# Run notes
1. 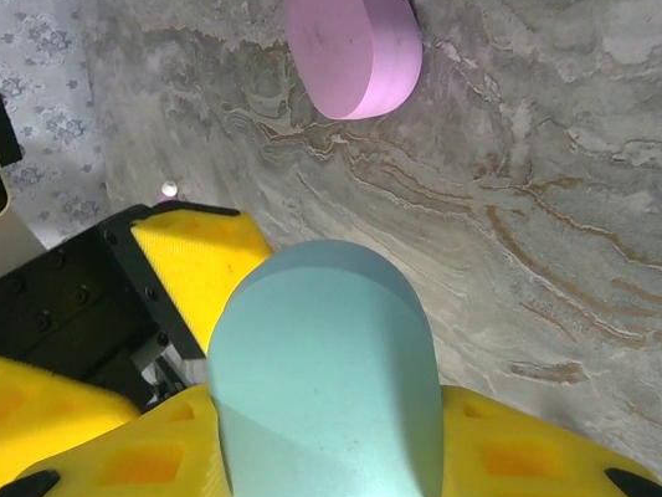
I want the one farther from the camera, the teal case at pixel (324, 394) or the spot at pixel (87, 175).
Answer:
spot at pixel (87, 175)
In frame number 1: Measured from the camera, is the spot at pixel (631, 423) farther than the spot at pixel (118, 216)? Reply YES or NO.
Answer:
NO
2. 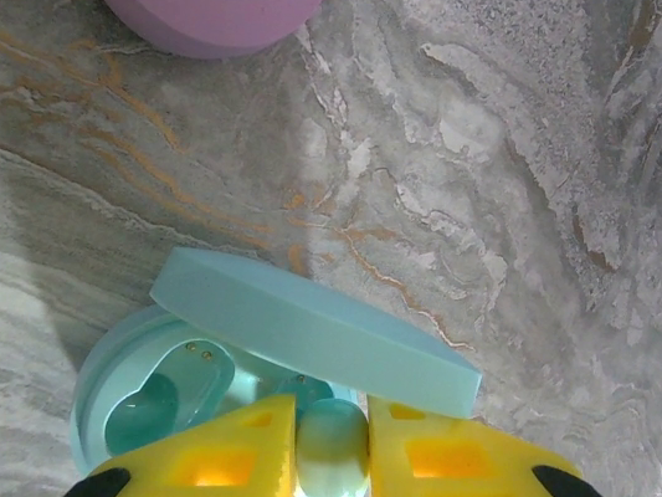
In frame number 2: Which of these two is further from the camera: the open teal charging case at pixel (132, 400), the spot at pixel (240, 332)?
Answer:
open teal charging case at pixel (132, 400)
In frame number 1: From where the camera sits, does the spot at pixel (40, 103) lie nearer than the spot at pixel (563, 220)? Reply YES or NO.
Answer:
NO
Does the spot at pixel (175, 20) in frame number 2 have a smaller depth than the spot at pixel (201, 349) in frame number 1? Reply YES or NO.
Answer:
YES
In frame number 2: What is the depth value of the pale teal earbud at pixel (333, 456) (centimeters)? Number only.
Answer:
8.3
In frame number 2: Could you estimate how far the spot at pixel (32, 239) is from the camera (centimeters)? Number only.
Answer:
8.7
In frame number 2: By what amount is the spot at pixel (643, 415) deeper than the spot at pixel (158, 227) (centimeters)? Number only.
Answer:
11.9
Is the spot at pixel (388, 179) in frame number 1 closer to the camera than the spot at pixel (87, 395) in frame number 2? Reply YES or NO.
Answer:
NO
